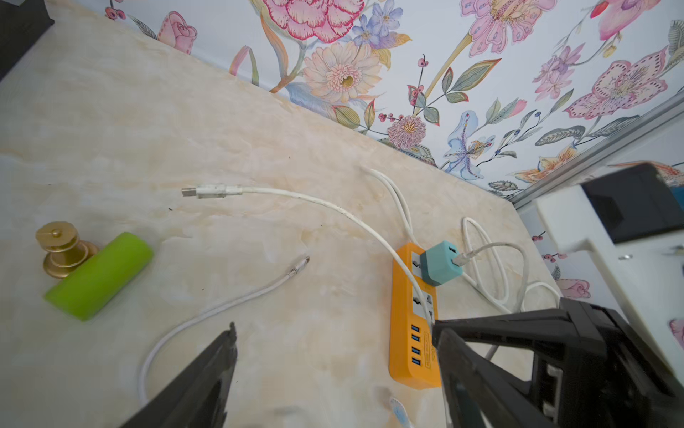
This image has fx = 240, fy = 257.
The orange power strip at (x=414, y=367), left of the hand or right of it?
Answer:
I'd say right.
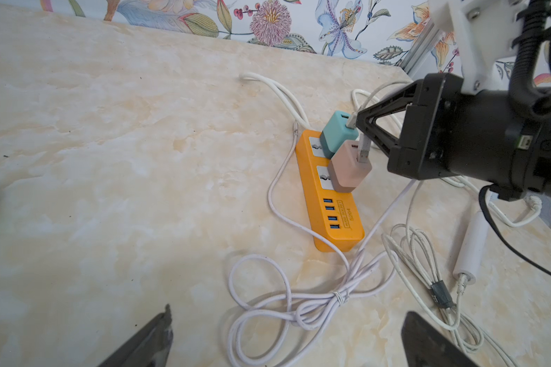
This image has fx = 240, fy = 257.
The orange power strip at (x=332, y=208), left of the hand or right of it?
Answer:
I'd say right.
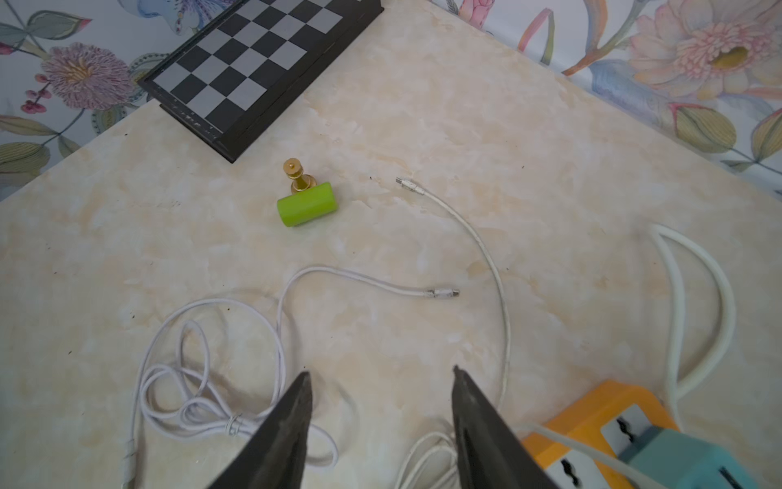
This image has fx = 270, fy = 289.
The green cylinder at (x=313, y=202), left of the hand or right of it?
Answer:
I'd say left.
